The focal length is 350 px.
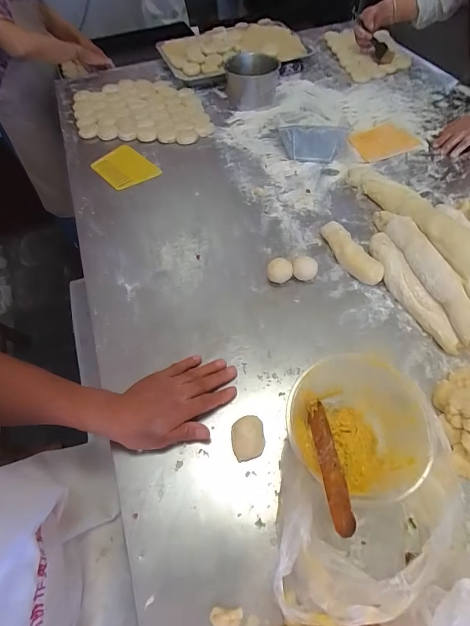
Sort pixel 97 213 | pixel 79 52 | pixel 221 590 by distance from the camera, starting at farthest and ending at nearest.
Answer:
pixel 79 52 > pixel 97 213 > pixel 221 590

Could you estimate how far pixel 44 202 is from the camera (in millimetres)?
1557

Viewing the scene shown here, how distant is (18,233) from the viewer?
5.839 feet

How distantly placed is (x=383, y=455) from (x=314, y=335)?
7.91 inches

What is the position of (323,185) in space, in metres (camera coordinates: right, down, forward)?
(0.203, -0.293, 0.793)

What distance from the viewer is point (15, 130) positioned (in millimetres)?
1290

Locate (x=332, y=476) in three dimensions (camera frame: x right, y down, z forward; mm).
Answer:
(102, 173, 365)

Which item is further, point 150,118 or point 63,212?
point 63,212

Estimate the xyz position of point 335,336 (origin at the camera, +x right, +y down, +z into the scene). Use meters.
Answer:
(0.166, 0.038, 0.571)

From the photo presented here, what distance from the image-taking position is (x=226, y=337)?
578 millimetres

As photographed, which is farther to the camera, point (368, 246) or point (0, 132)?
point (0, 132)

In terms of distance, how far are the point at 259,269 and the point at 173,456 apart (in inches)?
13.73

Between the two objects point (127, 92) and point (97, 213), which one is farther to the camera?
point (127, 92)

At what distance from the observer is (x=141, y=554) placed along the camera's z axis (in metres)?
0.411

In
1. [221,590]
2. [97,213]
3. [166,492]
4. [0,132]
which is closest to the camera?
[221,590]

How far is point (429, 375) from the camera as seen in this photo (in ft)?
1.721

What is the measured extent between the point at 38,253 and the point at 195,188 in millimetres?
1384

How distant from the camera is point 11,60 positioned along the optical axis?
1079mm

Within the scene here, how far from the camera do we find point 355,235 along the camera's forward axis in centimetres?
70.9

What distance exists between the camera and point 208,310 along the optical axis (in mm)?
611

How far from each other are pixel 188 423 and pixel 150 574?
0.172 meters

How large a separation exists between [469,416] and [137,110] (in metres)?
1.094

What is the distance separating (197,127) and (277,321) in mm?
630
